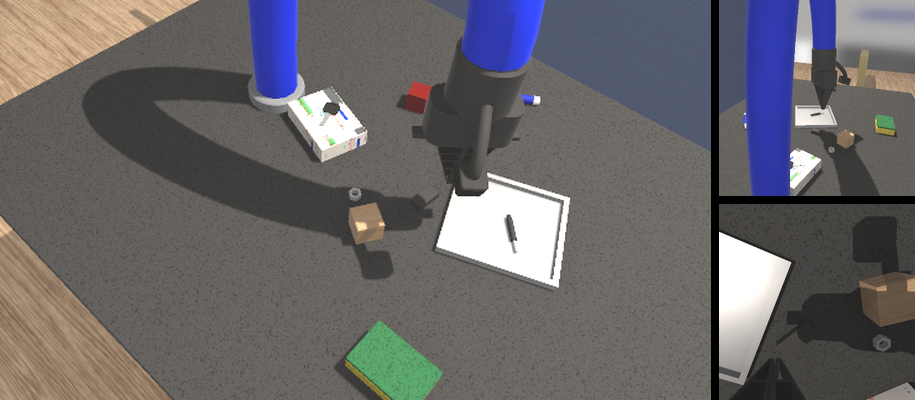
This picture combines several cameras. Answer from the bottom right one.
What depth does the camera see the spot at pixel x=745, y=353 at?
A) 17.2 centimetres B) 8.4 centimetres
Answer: A
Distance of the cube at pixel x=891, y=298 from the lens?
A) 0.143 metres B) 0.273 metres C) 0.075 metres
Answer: A
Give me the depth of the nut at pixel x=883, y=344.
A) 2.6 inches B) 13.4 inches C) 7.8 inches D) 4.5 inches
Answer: C
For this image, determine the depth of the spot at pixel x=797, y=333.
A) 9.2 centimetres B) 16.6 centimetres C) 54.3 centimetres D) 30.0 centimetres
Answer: B
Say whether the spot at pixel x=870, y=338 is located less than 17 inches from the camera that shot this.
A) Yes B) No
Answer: A
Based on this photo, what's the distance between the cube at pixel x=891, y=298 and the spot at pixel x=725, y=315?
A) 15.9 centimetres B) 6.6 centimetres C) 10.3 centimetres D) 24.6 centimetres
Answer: A
